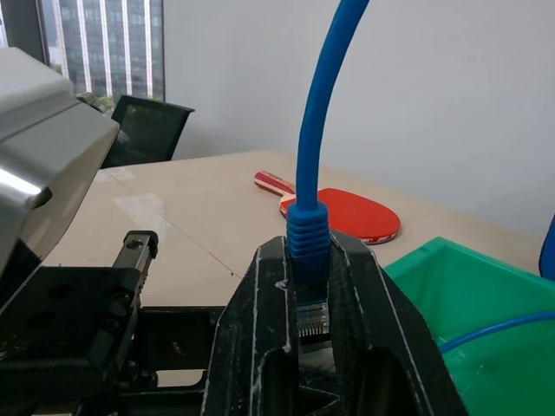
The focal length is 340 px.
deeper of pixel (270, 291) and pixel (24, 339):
pixel (24, 339)
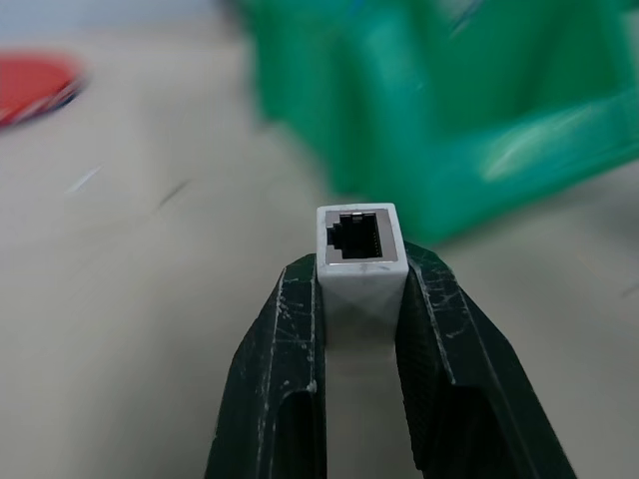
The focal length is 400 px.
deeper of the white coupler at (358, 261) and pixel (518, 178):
pixel (518, 178)
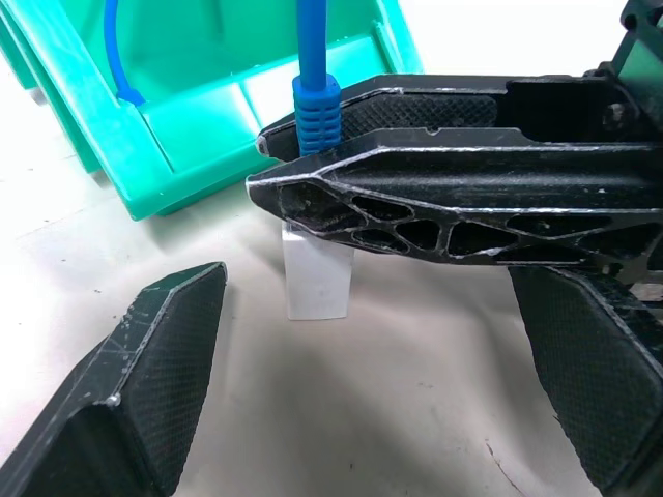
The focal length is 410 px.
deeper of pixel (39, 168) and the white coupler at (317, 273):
pixel (39, 168)
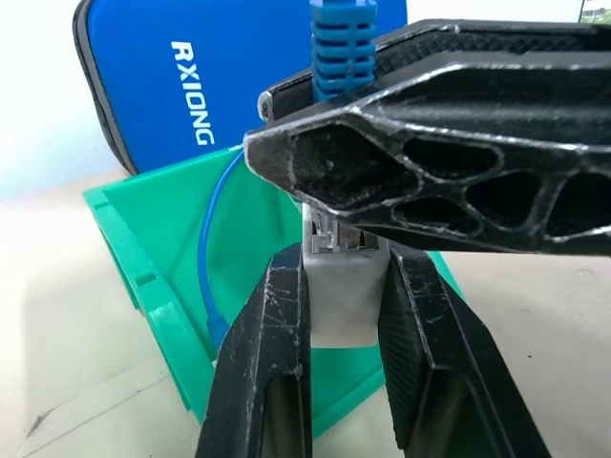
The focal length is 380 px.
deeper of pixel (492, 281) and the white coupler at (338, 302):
pixel (492, 281)
